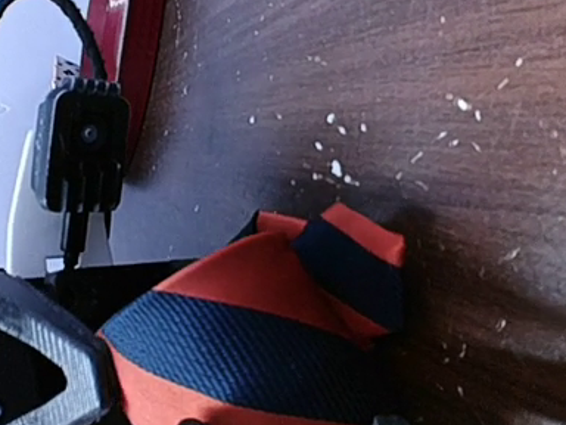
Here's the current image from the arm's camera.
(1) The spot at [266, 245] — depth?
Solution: 4.6in
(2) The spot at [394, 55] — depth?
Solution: 4.8in
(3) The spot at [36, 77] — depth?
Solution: 27.0in
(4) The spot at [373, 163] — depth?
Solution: 5.1in
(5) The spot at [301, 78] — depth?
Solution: 6.4in
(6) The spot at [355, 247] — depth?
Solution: 4.7in
